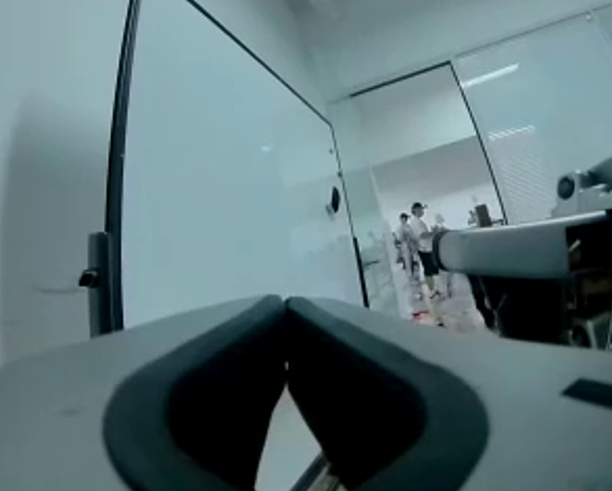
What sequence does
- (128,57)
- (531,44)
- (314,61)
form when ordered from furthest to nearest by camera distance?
(314,61) > (531,44) > (128,57)

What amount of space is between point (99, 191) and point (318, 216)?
0.64 meters

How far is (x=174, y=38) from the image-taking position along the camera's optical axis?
17.75 inches

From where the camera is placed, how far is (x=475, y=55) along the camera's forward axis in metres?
1.86

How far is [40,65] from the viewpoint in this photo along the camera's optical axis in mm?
481

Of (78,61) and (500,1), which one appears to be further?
(500,1)

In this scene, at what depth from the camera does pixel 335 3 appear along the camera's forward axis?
7.166ft

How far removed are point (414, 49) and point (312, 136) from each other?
5.438 feet

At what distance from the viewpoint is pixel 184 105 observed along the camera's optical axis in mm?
476

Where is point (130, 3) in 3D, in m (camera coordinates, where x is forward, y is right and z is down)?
(0.356, -0.287, -0.369)

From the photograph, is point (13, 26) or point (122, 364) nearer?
point (122, 364)

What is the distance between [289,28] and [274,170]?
1.96 meters

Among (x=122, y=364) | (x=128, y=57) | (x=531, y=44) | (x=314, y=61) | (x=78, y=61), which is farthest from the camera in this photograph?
(x=314, y=61)

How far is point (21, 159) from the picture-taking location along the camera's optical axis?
0.47m

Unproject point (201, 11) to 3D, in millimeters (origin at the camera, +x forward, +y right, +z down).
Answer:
(528, -229, -493)

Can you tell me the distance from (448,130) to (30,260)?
236.5 centimetres

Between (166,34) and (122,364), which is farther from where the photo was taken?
(166,34)

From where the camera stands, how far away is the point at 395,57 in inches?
82.06

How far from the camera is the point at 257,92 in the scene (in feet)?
2.42

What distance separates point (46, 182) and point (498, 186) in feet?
7.46

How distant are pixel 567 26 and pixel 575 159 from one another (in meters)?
1.01

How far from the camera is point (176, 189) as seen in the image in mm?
450

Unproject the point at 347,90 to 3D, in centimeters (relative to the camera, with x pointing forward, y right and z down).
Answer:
(223.6, 34.4, -118.2)
